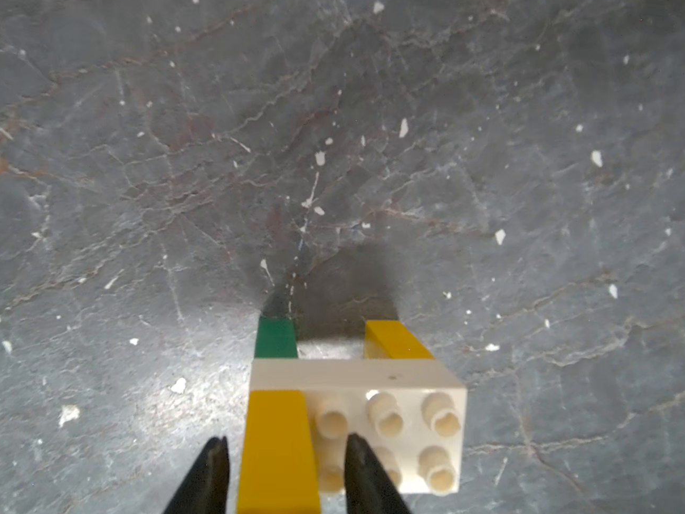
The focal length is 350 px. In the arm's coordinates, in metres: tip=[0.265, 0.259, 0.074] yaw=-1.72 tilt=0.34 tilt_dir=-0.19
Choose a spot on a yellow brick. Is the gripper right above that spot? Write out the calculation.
Yellow brick: pixel (277, 454)
Spot straight below the gripper: (293, 452)
Offset right in the image: about -0.004 m
Offset up in the image: about 0.008 m
Image right, in the arm's axes = (cos(yaw), sin(yaw)) = (cos(-1.72), sin(-1.72)) = (-0.149, -0.989)
Image up, in the arm's axes = (-sin(yaw), cos(yaw)) = (0.989, -0.149)
Move = offset right * image right + offset up * image up = -0.004 * (-0.149, -0.989) + 0.008 * (0.989, -0.149) = (0.009, 0.003) m
New position = tip + move = (0.265, 0.259) + (0.009, 0.003) = (0.274, 0.262) m
Length of the move = sqrt(0.009^2 + 0.003^2) = 0.009 m
Lined up (within 0.02 m)? 0.009 < 0.02, so yes
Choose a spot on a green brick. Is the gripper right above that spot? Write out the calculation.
Green brick: pixel (274, 338)
Spot straight below the gripper: (293, 452)
Offset right in the image: about -0.008 m
Offset up in the image: about 0.011 m
Image right, in the arm's axes = (cos(yaw), sin(yaw)) = (cos(-1.72), sin(-1.72)) = (-0.149, -0.989)
Image up, in the arm's axes = (-sin(yaw), cos(yaw)) = (0.989, -0.149)
Move = offset right * image right + offset up * image up = -0.008 * (-0.149, -0.989) + 0.011 * (0.989, -0.149) = (0.012, 0.006) m
New position = tip + move = (0.265, 0.259) + (0.012, 0.006) = (0.277, 0.265) m
Length of the move = sqrt(0.012^2 + 0.006^2) = 0.013 m
Lined up (within 0.02 m)? 0.013 < 0.02, so yes
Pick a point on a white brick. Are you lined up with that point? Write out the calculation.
White brick: pixel (395, 426)
Spot straight below the gripper: (293, 452)
Offset right in the image: about 0.030 m
Offset up in the image: about 0.001 m
Image right, in the arm's axes = (cos(yaw), sin(yaw)) = (cos(-1.72), sin(-1.72)) = (-0.149, -0.989)
Image up, in the arm's axes = (-sin(yaw), cos(yaw)) = (0.989, -0.149)
Move = offset right * image right + offset up * image up = 0.030 * (-0.149, -0.989) + 0.001 * (0.989, -0.149) = (-0.003, -0.030) m
New position = tip + move = (0.265, 0.259) + (-0.003, -0.030) = (0.262, 0.229) m
Length of the move = sqrt((-0.003)^2 + (-0.030)^2) = 0.030 m
Lined up (within 0.02 m)? 0.030 >= 0.02, so no
